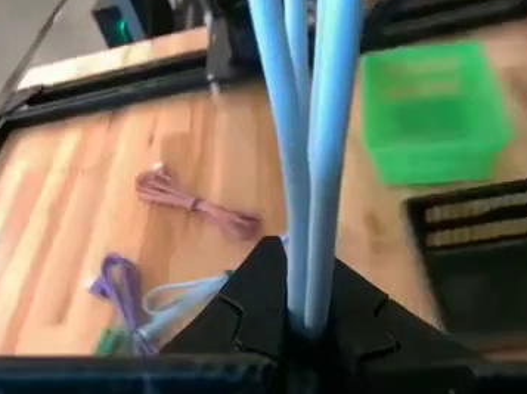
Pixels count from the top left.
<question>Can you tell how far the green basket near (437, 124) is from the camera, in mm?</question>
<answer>492 millimetres.</answer>
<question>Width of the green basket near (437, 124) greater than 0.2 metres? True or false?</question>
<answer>False.</answer>
